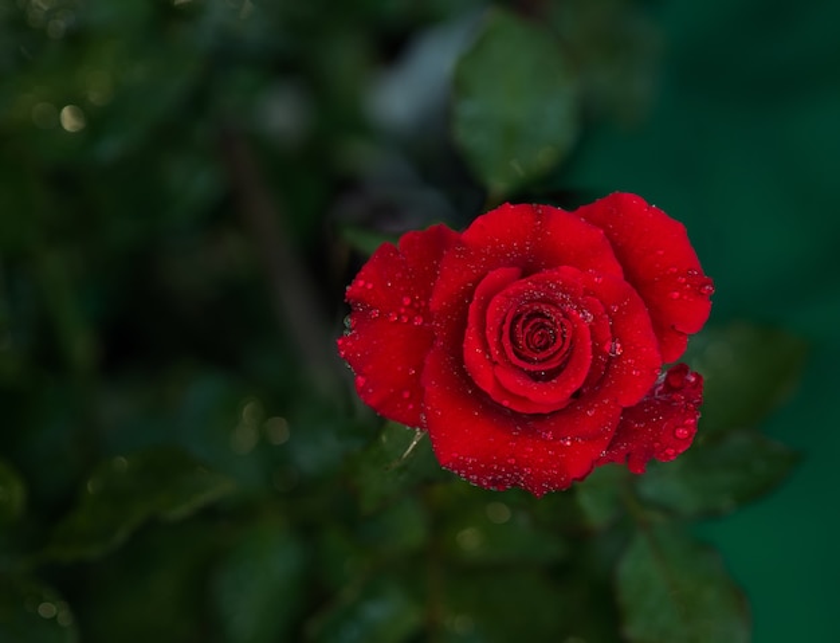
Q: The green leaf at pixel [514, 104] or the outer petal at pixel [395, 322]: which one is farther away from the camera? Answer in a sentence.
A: The green leaf is deeper.
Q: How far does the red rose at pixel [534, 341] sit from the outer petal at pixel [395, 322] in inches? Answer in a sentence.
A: That's roughly 1.2 inches.
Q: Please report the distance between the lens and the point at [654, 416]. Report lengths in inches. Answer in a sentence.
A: It's about 11.1 inches away.
